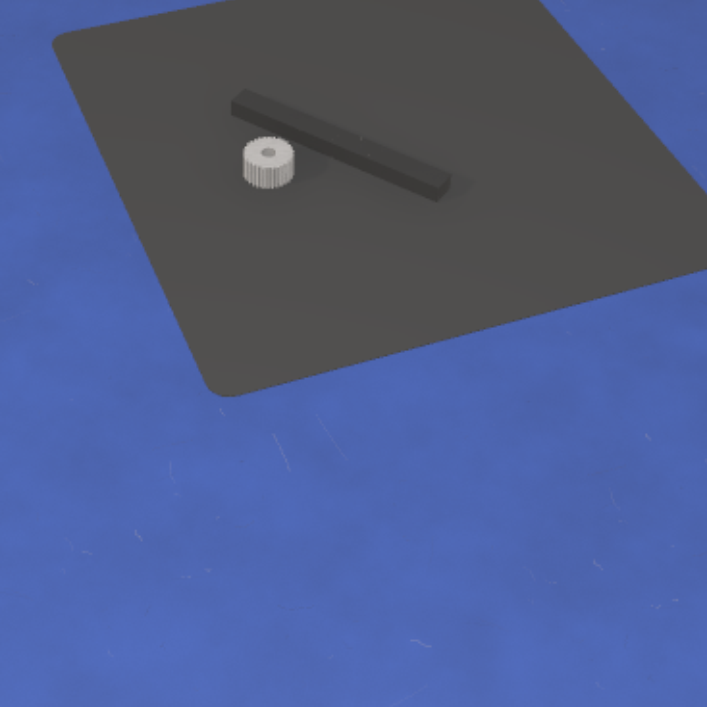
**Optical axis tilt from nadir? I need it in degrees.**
43°.

